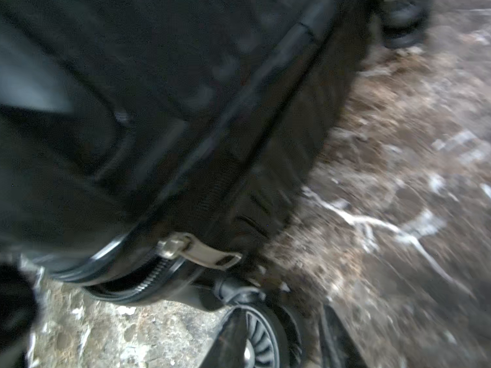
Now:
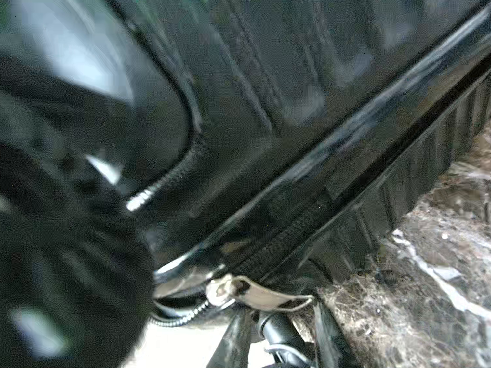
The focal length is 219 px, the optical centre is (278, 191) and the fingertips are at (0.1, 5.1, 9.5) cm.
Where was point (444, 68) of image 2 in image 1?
[285, 64]
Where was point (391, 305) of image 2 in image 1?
[312, 240]
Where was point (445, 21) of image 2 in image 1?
[275, 35]
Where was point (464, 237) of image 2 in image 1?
[346, 177]
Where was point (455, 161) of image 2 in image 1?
[331, 127]
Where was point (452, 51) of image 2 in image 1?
[285, 52]
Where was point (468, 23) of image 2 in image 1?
[290, 35]
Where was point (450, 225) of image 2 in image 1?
[337, 172]
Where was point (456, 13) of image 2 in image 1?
[280, 29]
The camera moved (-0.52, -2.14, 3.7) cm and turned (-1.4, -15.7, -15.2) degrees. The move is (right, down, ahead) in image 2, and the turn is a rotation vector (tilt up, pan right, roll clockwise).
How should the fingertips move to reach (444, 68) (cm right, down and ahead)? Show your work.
In image 1: (285, 64)
Lens distortion: small, but non-square pixels can throw off triangulation
Depth ≈ 8.4 cm
Right of the camera ≈ 6.4 cm
Down from the camera ≈ -4.4 cm
From the fingertips = (right, down, depth) - fingertips = (6.4, -4.4, 8.4) - (0.1, 5.1, 9.5) = (6.3, -9.5, -1.1) cm
Between the fingers? no
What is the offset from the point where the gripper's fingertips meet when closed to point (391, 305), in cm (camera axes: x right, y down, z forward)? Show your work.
In image 1: (312, 240)
Lens distortion: small
With the camera's turn undone = (312, 240) rotated by (1.4, 15.7, 15.2) degrees = (362, 254)
Disparity in y = 254 - 305 = -51 px
Pixels from centre = 254 - 191 = 63 px
Depth = (focal length · move down - pixels from centre · move ahead) / disparity = (219 · (-2.14) - 63 · 3.7) / (-51) = (-468.66 - 233.1) / (-51) = -701.76 / (-51) = 13.8 cm
Right of the camera ≈ 7.1 cm
Down from the camera ≈ 6.7 cm
From the fingertips = (right, down, depth) - fingertips = (7.1, 6.7, 13.8) - (0.1, 5.1, 9.5) = (7.0, 1.6, 4.3) cm
Between the fingers? no
